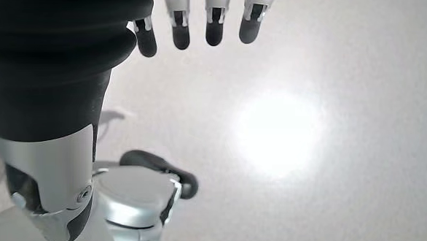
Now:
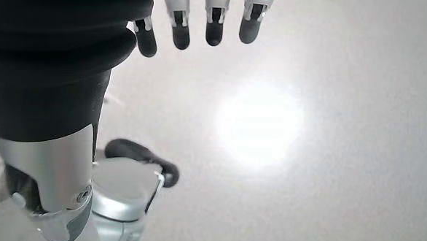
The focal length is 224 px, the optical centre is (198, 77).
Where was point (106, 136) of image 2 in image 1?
[121, 148]
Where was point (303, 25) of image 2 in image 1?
[316, 18]
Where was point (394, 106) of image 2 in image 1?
[426, 96]
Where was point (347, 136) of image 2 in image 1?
[377, 132]
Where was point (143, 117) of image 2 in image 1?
[156, 126]
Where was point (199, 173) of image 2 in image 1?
[219, 182]
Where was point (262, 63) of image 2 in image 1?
[276, 61]
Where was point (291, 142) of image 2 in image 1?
[315, 143]
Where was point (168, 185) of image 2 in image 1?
[187, 196]
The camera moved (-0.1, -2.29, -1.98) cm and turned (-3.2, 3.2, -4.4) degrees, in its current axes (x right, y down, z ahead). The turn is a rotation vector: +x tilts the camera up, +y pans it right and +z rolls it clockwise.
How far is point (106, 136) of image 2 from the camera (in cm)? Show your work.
In image 1: (121, 148)
Lens distortion: small
Without the rotation = (121, 148) rotated by (3.2, -3.2, 4.4) degrees = (103, 129)
Parallax in y = 129 - 136 = -7 px, too small to triangulate
Depth by eye ~ 61.9 cm
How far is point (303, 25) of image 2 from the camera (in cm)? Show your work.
In image 1: (316, 18)
Lens distortion: small
Without the rotation = (316, 18) rotated by (3.2, -3.2, 4.4) degrees = (307, 15)
Parallax in y = 15 - 25 = -10 px
Pixels from centre = 15 - 77 = -62 px
Depth = (focal length * move down - pixels from centre * move ahead) / parallax = (224 * (-2.29) - (-62) * (-1.98)) / (-10) = (-512.96 - 122.76) / (-10) = -635.72 / (-10) = 63.6 cm
